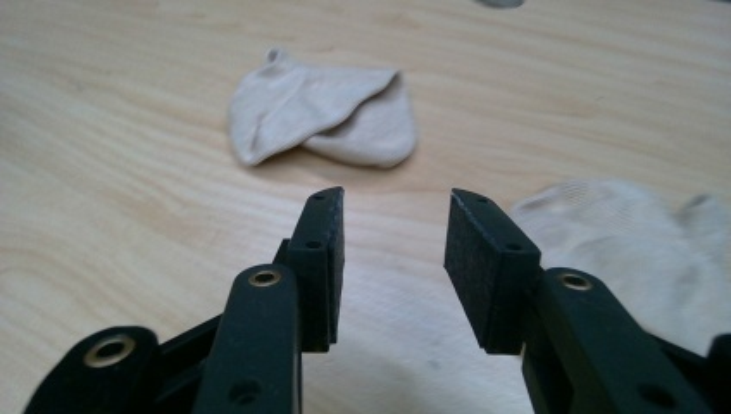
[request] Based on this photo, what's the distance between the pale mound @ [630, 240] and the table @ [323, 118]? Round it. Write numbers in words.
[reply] sixteen centimetres
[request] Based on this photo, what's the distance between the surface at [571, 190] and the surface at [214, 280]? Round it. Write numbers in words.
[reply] eighteen centimetres
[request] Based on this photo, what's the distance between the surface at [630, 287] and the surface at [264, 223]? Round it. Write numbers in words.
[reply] sixteen centimetres
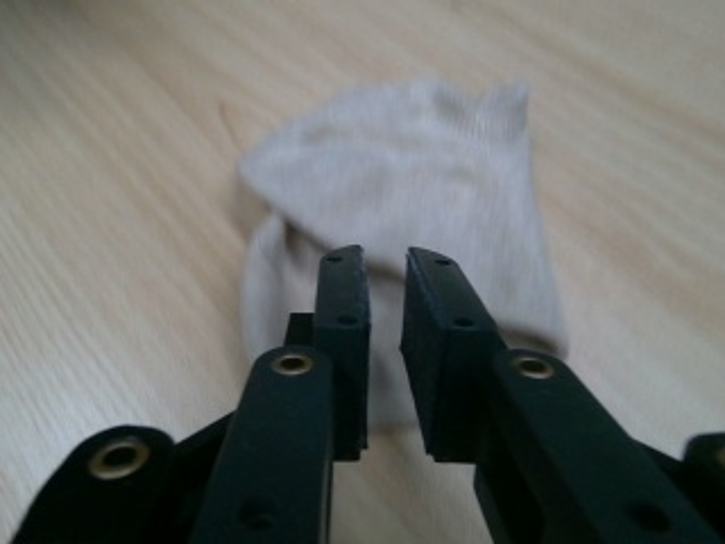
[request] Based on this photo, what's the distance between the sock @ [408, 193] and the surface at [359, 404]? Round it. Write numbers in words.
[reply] eight centimetres
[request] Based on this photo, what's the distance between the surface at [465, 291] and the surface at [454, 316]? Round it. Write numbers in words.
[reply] one centimetre
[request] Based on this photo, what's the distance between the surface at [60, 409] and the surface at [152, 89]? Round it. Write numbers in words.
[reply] twelve centimetres
